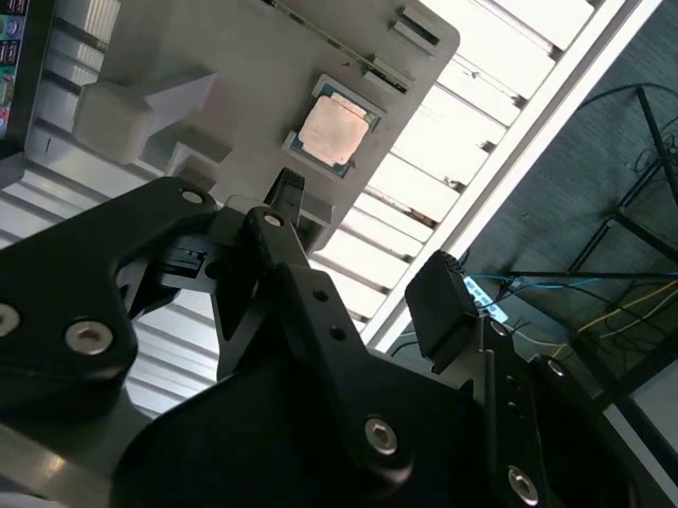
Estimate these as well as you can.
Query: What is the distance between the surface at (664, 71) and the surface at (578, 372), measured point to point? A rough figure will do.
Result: about 100 centimeters
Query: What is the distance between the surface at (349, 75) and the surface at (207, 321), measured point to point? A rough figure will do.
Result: about 27 centimeters
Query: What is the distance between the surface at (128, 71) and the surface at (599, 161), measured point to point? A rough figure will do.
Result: about 126 centimeters
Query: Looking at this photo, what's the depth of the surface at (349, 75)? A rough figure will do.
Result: about 31 centimeters
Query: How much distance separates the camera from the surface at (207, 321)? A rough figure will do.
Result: about 43 centimeters
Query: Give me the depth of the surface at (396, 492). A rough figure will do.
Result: about 6 centimeters
